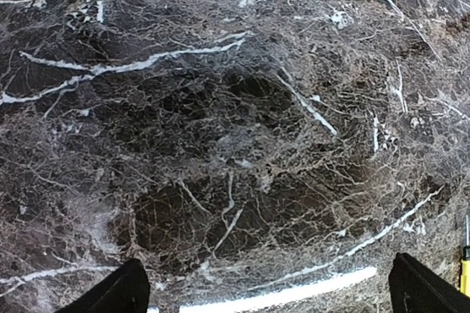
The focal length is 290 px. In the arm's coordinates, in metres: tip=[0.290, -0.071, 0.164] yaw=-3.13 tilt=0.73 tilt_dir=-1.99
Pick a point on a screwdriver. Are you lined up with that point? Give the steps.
Screwdriver: at (467, 277)
Where the gripper would land if it went straight down: (207, 226)
Error right in the picture ≈ 0.351 m
Error up in the picture ≈ -0.120 m
Picture right, in the arm's axes = (cos(yaw), sin(yaw)) = (cos(-3.13), sin(-3.13)) = (-1.000, -0.012)
Picture up, in the arm's axes = (-sin(yaw), cos(yaw)) = (0.012, -1.000)
Move = error right × picture right + error up × picture up = 0.351 × (-1.000, -0.012) + (-0.120) × (0.012, -1.000) = (-0.352, 0.116) m
Goal = tip + move = (0.290, -0.071) + (-0.352, 0.116) = (-0.062, 0.045) m
Distance to move = √((-0.352)² + 0.116²) = 0.371 m
Lined up (within 0.02 m)? 0.371 ≥ 0.02, so no
